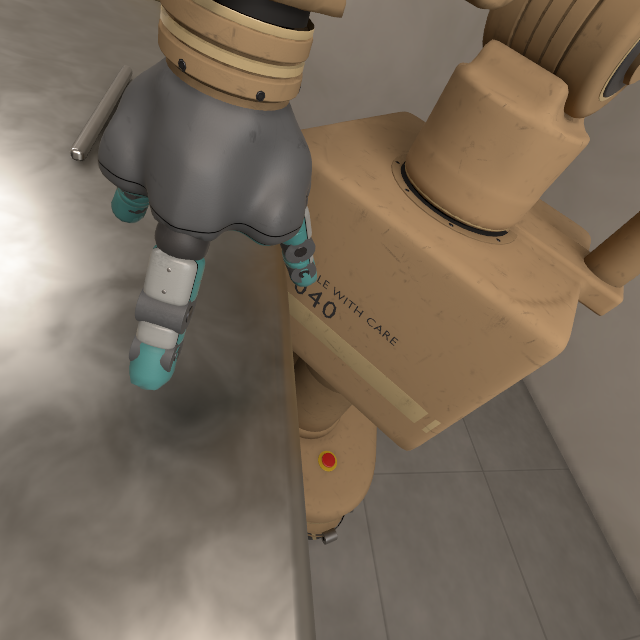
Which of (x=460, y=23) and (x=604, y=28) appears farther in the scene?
(x=460, y=23)

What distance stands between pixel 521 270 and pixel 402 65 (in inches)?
78.03

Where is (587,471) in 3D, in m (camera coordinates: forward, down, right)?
(1.377, 0.587, 1.037)

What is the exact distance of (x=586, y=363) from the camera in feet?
4.689

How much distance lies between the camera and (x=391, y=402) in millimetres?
472

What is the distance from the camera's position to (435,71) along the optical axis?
6.253ft

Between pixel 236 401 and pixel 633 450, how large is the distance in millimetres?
1556

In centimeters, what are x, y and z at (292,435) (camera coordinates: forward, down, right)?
(30.0, 9.8, -2.3)

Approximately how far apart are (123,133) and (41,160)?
34.0 centimetres

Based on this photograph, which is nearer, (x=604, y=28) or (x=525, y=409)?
(x=604, y=28)

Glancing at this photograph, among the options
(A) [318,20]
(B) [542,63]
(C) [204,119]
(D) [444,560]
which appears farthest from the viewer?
(A) [318,20]

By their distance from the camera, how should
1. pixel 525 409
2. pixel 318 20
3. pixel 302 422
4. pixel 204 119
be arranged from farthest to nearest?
pixel 318 20, pixel 525 409, pixel 302 422, pixel 204 119

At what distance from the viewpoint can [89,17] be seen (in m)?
0.665

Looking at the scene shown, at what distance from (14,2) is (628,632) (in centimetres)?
217.1

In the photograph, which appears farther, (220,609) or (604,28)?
(604,28)

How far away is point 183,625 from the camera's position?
0.671 ft

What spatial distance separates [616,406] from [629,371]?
13.8cm

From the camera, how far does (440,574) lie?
102.1 cm

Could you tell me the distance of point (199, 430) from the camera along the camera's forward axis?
27.4 cm

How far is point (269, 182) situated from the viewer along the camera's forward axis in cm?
16.7

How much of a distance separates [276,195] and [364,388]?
1.205 feet

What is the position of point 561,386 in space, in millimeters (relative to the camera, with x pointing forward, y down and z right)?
(1512, 283, 1028)

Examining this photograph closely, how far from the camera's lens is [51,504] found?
0.713 feet
